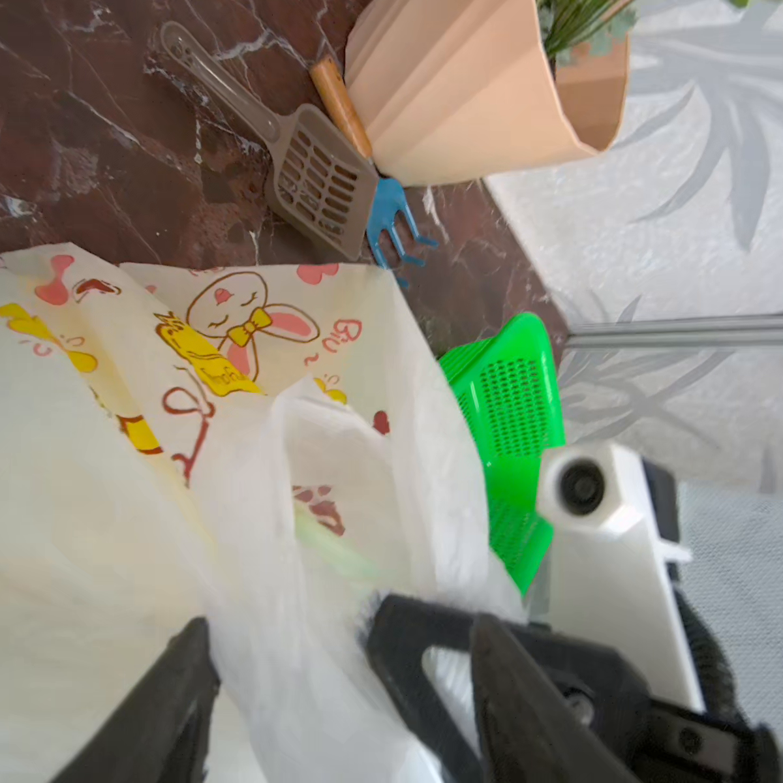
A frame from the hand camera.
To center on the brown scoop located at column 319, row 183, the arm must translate left.
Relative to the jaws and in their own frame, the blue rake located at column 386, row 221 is 4.7 centimeters to the right, 3.0 centimeters up and 40.3 centimeters forward.
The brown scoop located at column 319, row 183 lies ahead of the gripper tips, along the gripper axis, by 36.2 centimeters.
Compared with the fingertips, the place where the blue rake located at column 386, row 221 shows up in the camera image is higher.
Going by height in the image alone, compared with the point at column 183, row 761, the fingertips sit higher.
